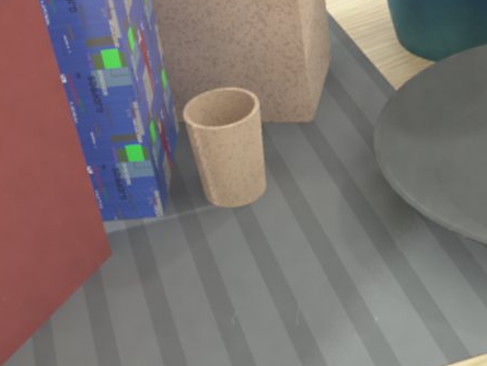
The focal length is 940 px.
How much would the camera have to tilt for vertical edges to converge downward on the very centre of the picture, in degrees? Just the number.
54
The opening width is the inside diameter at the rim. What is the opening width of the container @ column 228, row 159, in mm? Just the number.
36
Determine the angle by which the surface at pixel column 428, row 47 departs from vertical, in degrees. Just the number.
12
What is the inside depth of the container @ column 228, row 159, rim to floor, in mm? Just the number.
50
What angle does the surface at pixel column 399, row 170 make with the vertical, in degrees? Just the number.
53
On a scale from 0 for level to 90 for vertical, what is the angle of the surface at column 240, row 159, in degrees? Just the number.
87
